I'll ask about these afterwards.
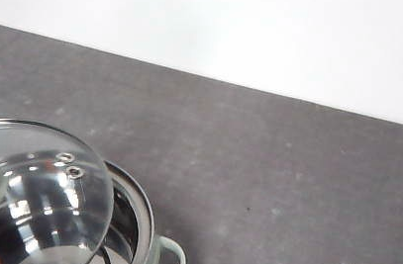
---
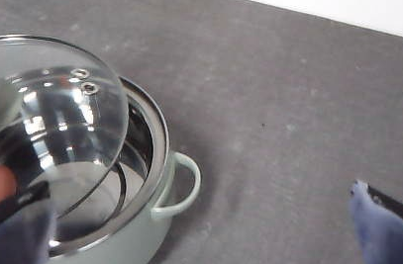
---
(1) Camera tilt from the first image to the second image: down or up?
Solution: down
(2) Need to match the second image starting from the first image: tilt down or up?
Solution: down
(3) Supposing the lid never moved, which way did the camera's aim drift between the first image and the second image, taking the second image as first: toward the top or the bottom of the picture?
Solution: the top
